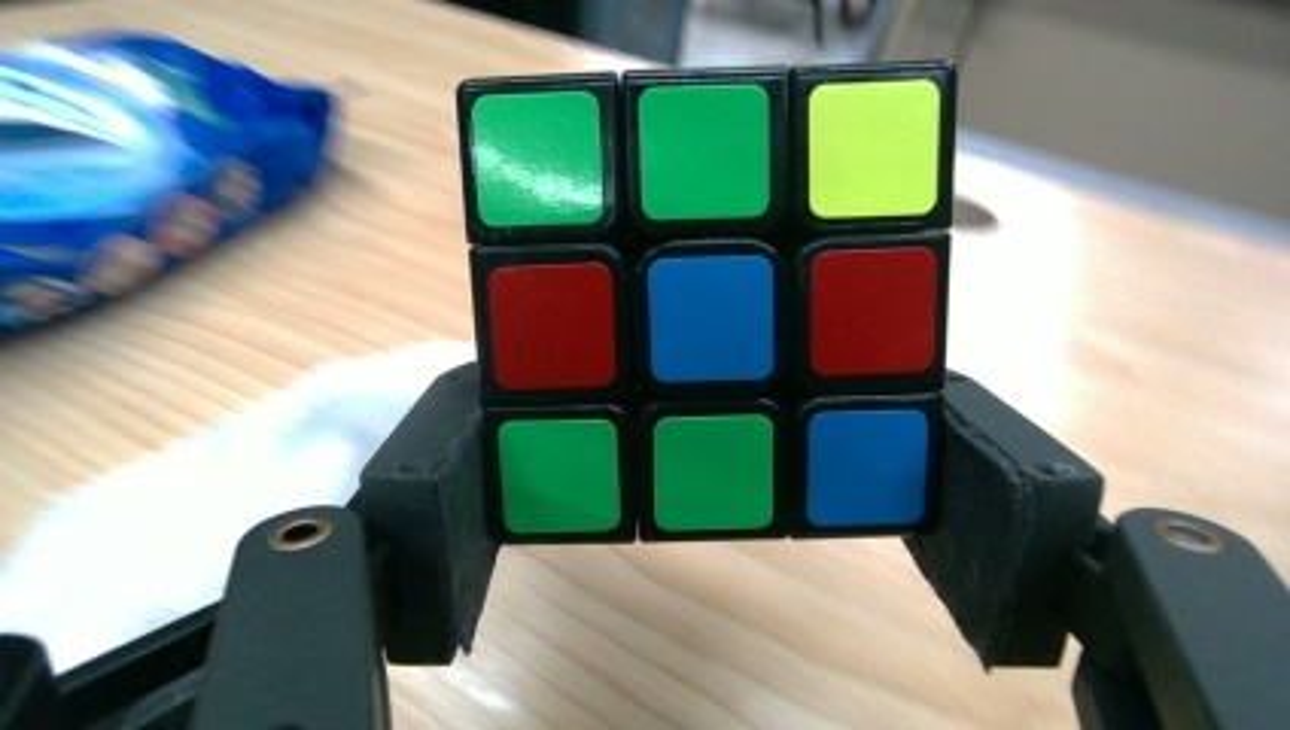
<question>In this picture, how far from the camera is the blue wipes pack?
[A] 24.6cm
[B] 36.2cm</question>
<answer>[A]</answer>
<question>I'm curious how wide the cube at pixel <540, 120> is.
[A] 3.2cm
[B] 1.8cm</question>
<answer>[B]</answer>
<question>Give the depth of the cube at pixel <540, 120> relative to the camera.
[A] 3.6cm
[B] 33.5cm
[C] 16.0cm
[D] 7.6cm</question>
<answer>[D]</answer>
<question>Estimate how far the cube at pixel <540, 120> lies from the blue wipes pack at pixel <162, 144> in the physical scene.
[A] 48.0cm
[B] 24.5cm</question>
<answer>[B]</answer>
